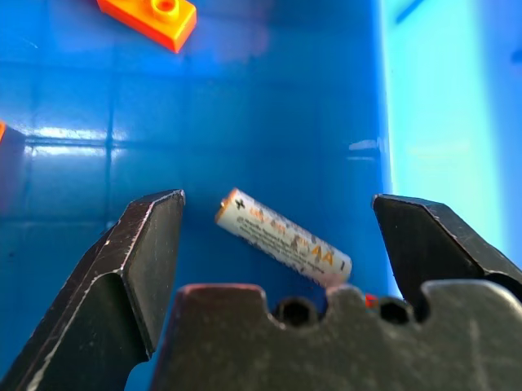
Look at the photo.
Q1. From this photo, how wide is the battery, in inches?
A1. 0.5 inches

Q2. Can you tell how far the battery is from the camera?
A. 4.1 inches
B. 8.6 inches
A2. A

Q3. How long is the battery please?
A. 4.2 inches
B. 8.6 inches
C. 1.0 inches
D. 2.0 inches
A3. D

